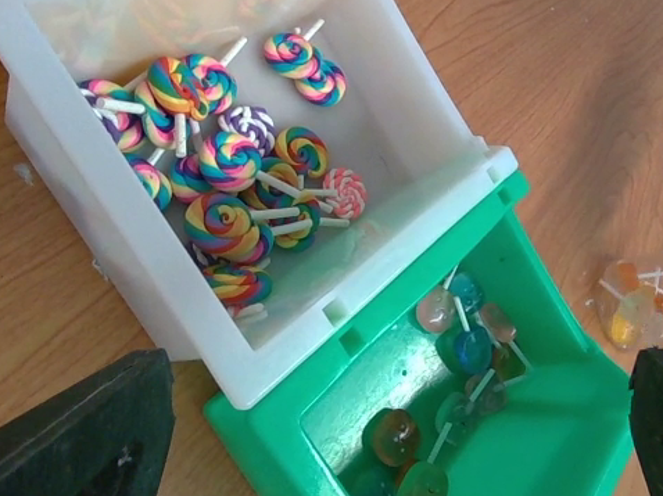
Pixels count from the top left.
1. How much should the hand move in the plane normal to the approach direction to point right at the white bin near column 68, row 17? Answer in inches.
left: 3.6 in, up: 2.1 in
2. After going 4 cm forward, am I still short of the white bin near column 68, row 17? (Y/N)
Y
